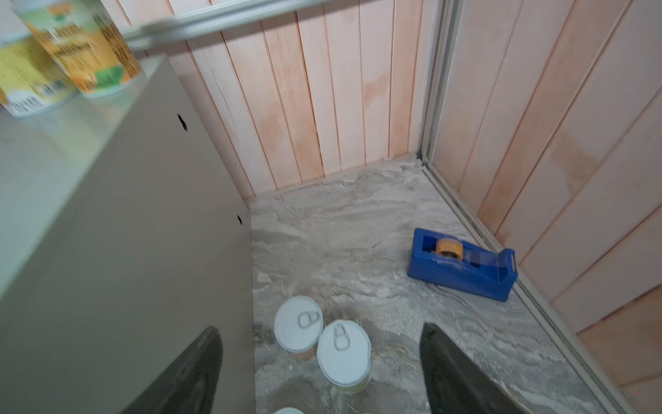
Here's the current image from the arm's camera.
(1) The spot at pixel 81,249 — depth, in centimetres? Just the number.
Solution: 15.0
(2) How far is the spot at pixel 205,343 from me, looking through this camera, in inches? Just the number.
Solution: 3.2
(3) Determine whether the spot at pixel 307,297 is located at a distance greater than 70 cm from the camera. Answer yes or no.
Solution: no
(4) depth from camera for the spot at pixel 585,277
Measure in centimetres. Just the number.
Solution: 39.2
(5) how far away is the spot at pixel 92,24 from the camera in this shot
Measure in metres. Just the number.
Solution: 0.236
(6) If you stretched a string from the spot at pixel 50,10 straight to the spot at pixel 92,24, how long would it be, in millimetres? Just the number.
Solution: 30
